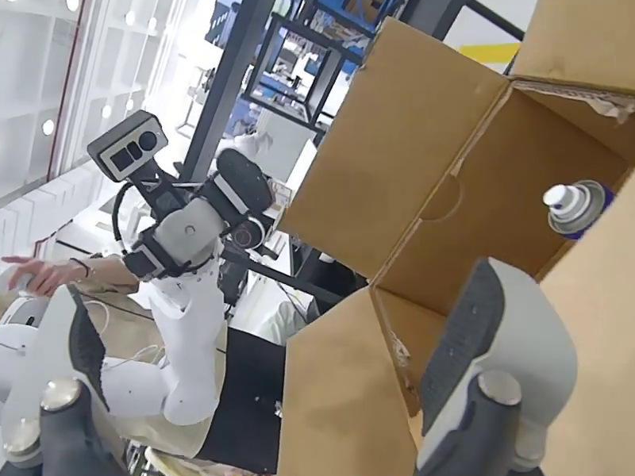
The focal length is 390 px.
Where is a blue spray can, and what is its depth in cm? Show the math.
Position in the image: (575, 206)
Opposite edges: (552, 228), (592, 181)
Size in the image = sqrt((592 - 552)**2 + (228 - 181)**2) = 62 px
Actual size ~ 4.4 cm
Depth = focal length * actual size / size in the image = 390 * 4.4 / 62 = 27.7 cm
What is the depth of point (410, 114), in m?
0.34
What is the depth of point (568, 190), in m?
0.27
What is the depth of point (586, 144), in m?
0.34
